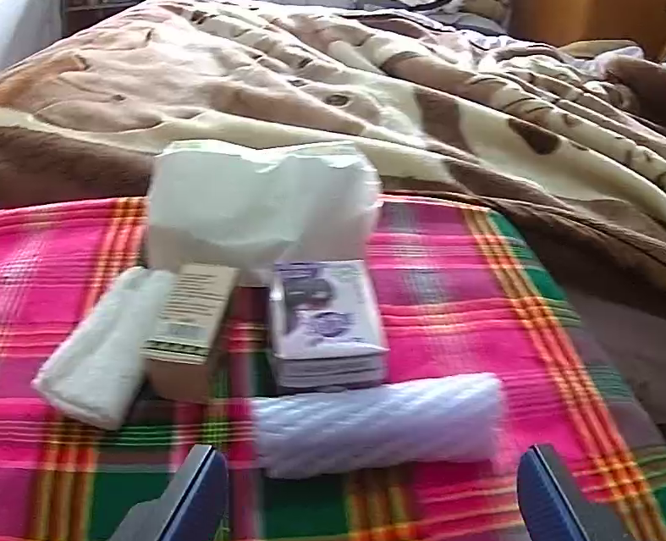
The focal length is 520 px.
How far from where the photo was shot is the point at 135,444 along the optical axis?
220 mm

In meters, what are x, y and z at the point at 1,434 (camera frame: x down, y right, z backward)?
(0.075, -0.164, -0.209)

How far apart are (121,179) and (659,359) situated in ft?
2.068

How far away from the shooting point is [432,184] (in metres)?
0.556

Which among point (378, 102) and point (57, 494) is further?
point (378, 102)

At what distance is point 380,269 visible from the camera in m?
0.343

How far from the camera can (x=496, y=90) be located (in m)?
0.804

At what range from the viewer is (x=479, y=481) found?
0.720ft

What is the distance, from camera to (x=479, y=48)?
1322mm

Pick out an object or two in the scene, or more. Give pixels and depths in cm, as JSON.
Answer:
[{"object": "foam sleeve", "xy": [377, 424], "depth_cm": 20.9}]

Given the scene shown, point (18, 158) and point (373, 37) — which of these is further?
point (373, 37)

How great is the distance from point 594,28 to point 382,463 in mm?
2054

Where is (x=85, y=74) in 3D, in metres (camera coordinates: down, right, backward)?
(-0.303, -0.377, -0.693)

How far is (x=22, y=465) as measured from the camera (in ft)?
0.652

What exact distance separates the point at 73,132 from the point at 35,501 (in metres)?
0.487

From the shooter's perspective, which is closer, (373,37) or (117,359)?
(117,359)

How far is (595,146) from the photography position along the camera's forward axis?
0.701m

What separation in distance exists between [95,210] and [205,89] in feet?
1.485
